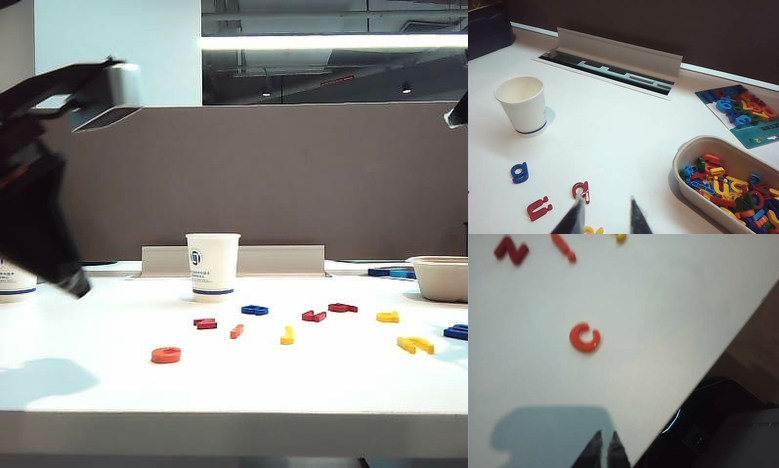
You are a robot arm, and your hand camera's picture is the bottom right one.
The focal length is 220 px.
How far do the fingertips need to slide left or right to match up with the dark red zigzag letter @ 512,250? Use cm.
left 9.1 cm

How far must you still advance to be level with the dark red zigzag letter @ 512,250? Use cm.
14.1 cm

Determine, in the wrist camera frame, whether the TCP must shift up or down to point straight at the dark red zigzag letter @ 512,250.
up

